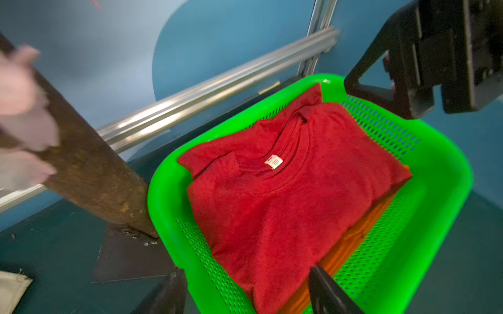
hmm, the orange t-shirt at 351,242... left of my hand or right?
right
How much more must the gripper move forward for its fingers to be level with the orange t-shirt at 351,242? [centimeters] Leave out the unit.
11.5
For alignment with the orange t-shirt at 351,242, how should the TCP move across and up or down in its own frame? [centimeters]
right: 14.7, then down: 11.7
